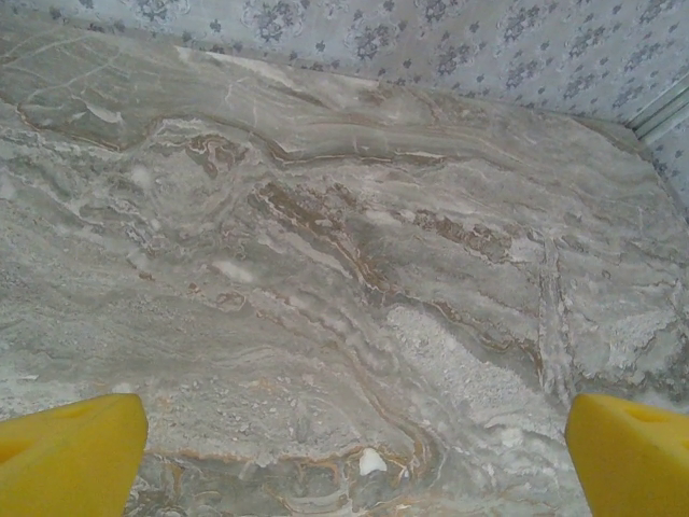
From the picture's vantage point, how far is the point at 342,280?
0.372m

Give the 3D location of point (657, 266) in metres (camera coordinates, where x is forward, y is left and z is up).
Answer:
(0.553, -0.407, -0.010)

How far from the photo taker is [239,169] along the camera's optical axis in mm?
385

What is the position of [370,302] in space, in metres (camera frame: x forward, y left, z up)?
(0.372, -0.019, -0.038)

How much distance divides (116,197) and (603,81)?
26.81 inches

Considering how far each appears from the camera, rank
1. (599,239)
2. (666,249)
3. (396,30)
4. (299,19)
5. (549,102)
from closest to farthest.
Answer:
(299,19) → (396,30) → (599,239) → (666,249) → (549,102)

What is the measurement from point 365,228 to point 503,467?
238 mm

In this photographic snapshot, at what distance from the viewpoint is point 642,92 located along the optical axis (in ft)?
2.225

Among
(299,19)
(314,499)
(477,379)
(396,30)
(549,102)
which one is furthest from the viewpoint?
(549,102)

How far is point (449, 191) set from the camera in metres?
0.472

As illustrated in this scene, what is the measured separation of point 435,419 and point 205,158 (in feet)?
0.982

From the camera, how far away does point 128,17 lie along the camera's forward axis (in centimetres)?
41.2

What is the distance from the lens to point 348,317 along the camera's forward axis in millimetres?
357

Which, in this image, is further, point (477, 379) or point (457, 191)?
point (457, 191)

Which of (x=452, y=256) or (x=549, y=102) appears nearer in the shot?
(x=452, y=256)

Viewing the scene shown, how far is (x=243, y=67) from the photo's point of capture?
0.446 m

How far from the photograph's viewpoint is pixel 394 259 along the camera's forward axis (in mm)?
403

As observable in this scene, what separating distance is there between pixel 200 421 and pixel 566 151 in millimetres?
584

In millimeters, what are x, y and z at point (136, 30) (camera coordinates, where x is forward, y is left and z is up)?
(425, 217, 232)

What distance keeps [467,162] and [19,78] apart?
17.62 inches

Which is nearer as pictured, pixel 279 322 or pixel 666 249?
pixel 279 322

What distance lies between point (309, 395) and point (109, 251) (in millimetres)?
183

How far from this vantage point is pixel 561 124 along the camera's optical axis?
0.630 m
